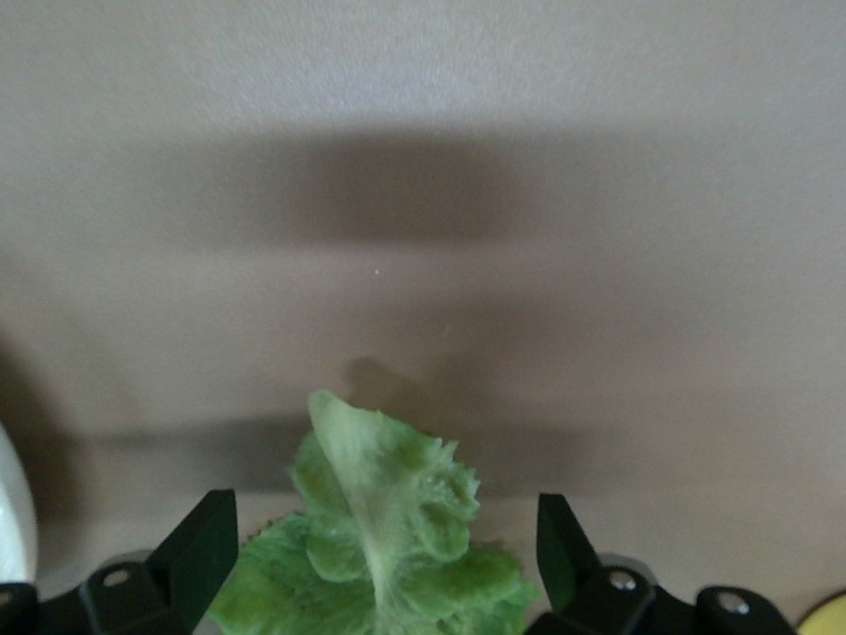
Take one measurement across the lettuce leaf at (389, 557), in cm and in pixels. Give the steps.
Real size ≈ 9.7 cm
Opposite edges: (285, 516), (523, 611)
Size in pixels = sqrt((523 - 285)^2 + (611 - 516)^2) = 256 px
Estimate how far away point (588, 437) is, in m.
0.175
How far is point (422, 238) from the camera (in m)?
0.151
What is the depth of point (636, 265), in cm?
15.4
